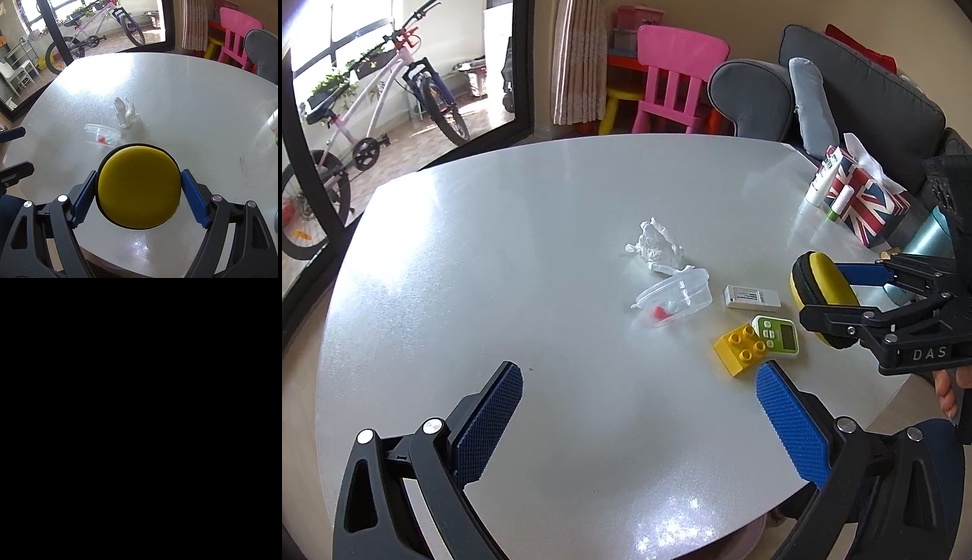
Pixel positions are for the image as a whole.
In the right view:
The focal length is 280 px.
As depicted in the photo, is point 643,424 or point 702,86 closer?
point 643,424

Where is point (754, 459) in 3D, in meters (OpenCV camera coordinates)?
(0.095, 0.135, 0.166)

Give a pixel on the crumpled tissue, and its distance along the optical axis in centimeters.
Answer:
(657, 247), 24.9 centimeters

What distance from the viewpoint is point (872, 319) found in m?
0.105

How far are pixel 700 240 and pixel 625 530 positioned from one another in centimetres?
28.0

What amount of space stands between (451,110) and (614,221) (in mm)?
1482

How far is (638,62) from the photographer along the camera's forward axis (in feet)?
3.073

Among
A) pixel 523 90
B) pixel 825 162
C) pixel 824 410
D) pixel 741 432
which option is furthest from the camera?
pixel 523 90

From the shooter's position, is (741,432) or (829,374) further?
(829,374)

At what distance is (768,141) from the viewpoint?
0.532 m

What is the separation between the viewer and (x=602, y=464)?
161 millimetres

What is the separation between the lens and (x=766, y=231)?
1.062 feet

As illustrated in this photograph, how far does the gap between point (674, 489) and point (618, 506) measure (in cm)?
4.0

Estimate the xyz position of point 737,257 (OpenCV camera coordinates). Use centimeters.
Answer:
(11.9, -2.4, 28.9)

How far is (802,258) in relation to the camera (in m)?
0.170

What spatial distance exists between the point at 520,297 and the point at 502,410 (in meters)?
0.157

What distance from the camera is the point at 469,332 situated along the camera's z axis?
21.0cm

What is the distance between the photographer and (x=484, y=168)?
1.180 feet

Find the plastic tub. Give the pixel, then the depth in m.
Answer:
(675,298), 0.210 m
